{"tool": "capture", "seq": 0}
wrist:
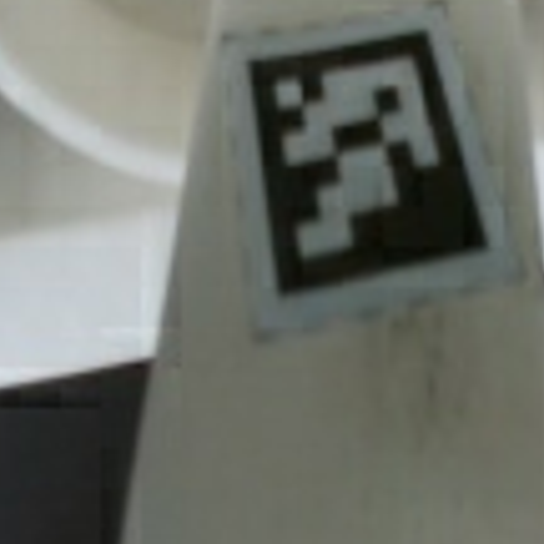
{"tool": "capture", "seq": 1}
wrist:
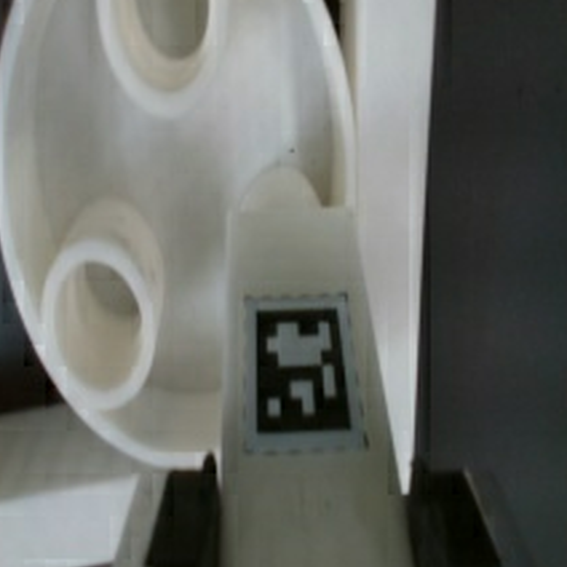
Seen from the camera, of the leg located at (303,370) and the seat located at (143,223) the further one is the seat.
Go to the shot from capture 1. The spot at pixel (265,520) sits 70 millimeters from the camera.
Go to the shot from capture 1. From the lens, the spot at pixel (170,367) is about 160 millimeters away.
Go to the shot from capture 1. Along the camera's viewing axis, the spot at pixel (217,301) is 157 millimeters out.
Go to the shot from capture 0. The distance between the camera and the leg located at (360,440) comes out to 63 millimeters.
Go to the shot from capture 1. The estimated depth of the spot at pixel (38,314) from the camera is 129 millimeters.
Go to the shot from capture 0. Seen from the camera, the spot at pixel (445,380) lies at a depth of 65 millimeters.
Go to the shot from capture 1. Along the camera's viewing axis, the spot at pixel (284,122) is 142 millimeters out.
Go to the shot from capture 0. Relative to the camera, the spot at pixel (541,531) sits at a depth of 59 millimeters.
